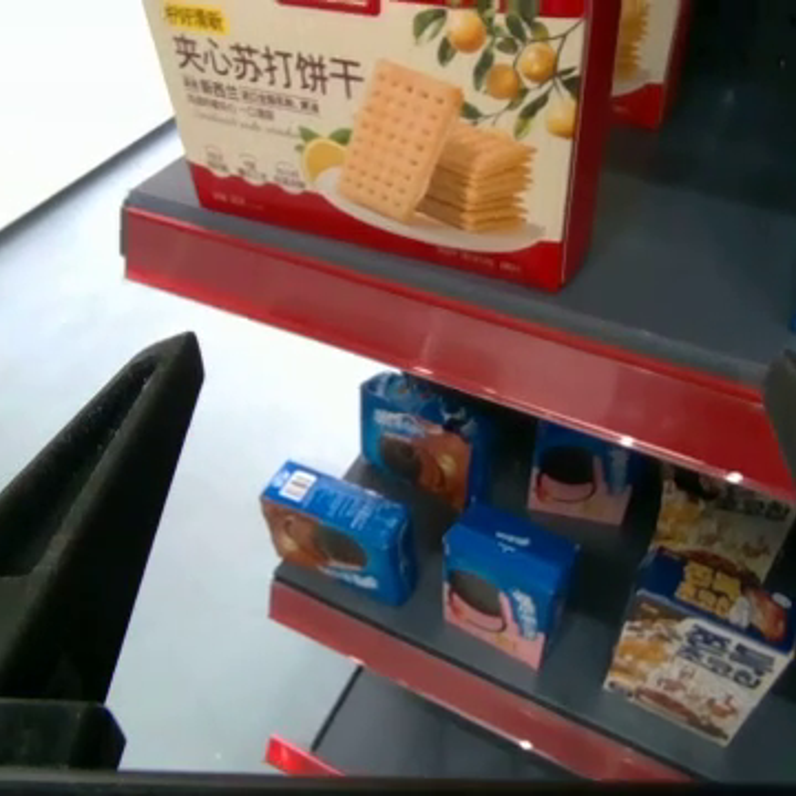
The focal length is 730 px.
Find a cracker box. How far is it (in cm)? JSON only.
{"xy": [392, 120], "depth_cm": 30.6}
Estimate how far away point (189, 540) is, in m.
1.26
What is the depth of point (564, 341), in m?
0.32
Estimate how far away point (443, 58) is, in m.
0.28
